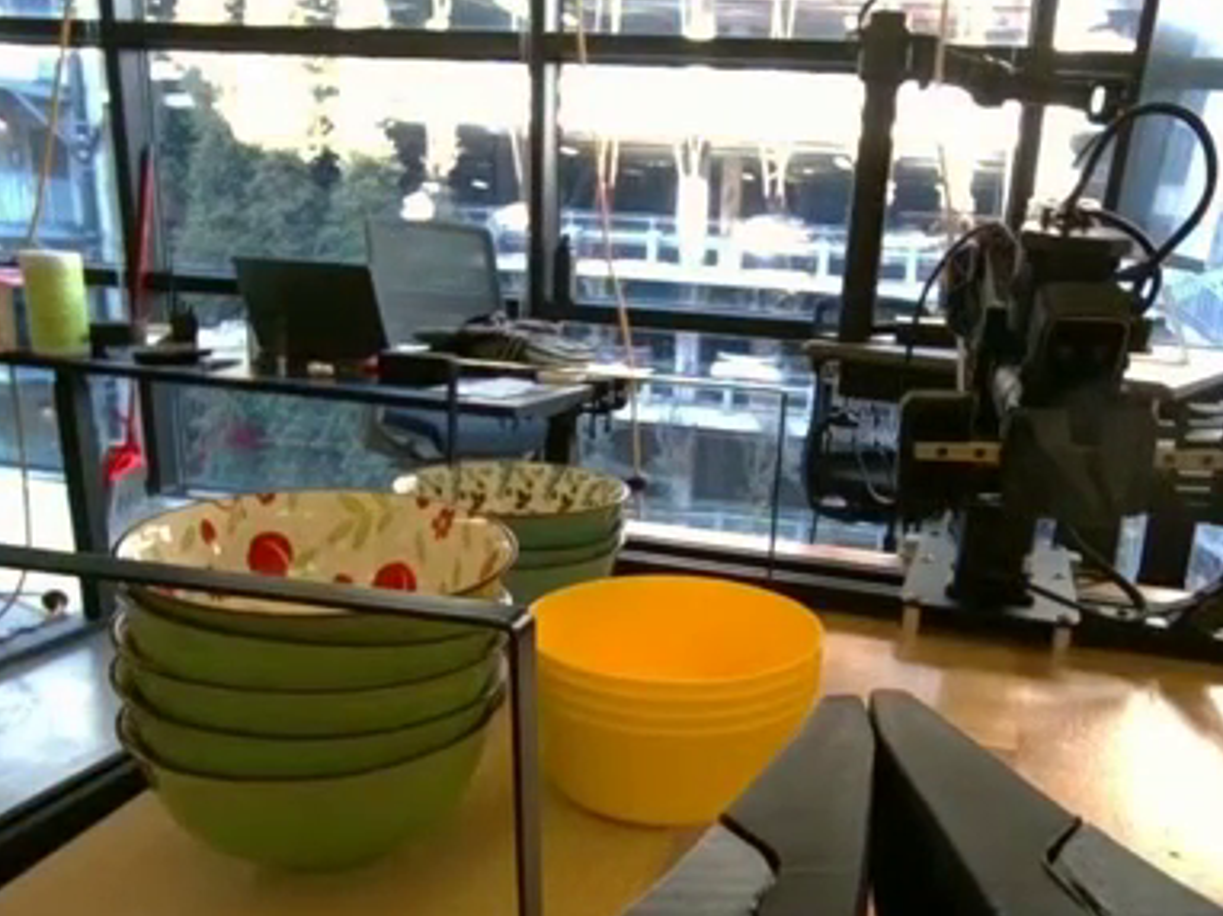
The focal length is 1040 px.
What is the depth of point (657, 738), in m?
0.37
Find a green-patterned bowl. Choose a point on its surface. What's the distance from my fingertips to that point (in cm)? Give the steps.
Where the fingertips would meet: pixel (854, 748), depth ≈ 11.0 cm
Green-patterned bowl: pixel (206, 654), depth ≈ 29.2 cm
Forward = object depth - fingertip depth = 29.2 - 11.0 = 18.2 cm
Right of the fingertips ≈ -16.7 cm
Down from the fingertips ≈ 0.6 cm
Distance = √(forward² + right² + down²) = √(18.2² + (-16.7)² + 0.6²) = 24.7 cm
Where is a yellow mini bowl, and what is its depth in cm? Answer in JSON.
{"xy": [654, 779], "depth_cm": 37.8}
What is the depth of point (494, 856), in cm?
37.5
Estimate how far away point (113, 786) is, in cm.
44.0
